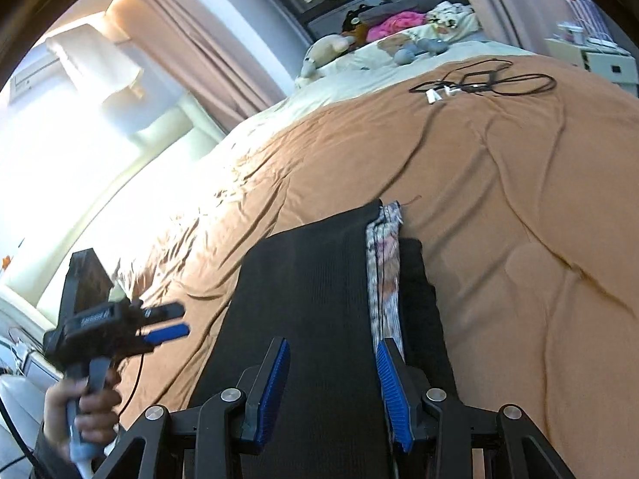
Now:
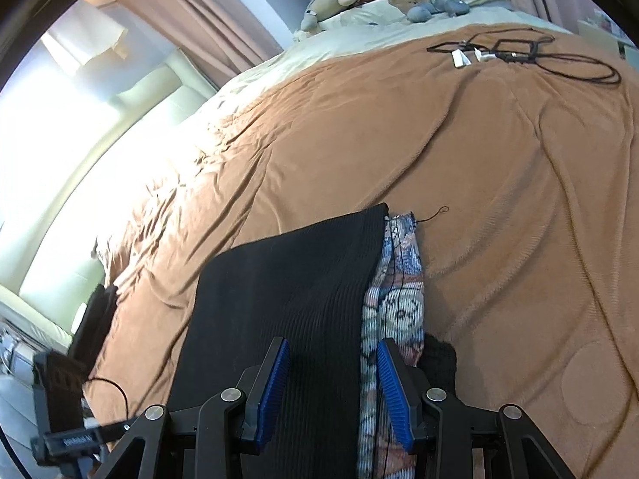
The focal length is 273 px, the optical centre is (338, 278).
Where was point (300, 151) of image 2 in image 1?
[313, 177]
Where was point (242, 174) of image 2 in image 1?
[265, 198]
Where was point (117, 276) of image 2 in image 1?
[140, 294]
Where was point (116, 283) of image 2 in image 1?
[141, 298]
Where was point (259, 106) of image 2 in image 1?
[271, 147]
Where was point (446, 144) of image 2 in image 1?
[419, 158]
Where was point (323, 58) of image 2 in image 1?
[324, 103]
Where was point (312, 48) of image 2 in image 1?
[313, 94]
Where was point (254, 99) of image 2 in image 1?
[266, 140]
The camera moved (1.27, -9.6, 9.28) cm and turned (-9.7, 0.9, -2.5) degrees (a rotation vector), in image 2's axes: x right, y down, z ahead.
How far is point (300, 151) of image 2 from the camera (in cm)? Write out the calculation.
Match in image 1: (313, 177)
Lens distortion: too large to triangulate
Estimated depth ~ 39.9 cm
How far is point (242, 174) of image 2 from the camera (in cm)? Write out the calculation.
Match in image 1: (265, 198)
Lens distortion: too large to triangulate
Estimated depth ~ 47.9 cm
